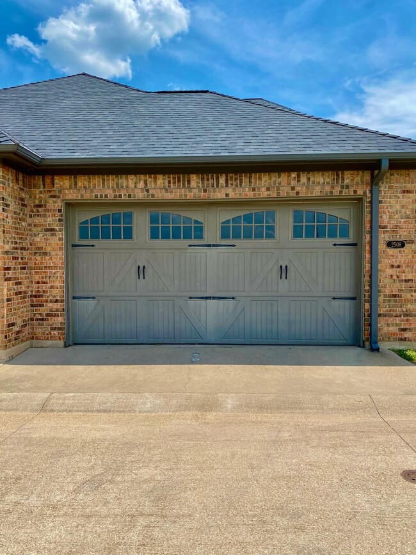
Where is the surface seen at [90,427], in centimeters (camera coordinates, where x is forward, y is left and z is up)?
(370, 120, -154)

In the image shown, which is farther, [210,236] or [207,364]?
[210,236]

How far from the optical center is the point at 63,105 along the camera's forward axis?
8.37m

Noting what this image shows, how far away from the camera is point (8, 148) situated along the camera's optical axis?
5.13 meters

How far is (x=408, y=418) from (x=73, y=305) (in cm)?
540

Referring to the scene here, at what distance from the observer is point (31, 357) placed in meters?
5.86

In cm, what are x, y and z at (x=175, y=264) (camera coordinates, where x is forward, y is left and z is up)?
(648, 59, 23)

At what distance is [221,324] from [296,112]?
5.18 meters

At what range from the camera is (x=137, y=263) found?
6492 millimetres

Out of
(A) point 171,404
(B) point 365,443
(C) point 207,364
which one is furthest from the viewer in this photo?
(C) point 207,364

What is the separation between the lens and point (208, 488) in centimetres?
271

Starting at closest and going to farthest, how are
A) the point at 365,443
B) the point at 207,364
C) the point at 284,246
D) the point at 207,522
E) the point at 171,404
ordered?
the point at 207,522, the point at 365,443, the point at 171,404, the point at 207,364, the point at 284,246

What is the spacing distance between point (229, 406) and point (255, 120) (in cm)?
586

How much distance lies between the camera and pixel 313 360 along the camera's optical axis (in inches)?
221

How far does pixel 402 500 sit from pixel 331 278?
4.22 meters

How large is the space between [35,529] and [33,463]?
0.85 metres

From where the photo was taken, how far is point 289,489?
8.77ft

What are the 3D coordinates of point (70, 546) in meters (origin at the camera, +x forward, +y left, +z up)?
(2.15, 0.81, -1.59)

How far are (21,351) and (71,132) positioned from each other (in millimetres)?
4121

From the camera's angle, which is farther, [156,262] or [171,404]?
[156,262]

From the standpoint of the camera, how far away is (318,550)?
2.10 meters

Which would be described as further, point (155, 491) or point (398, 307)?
point (398, 307)

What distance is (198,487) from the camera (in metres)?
2.71
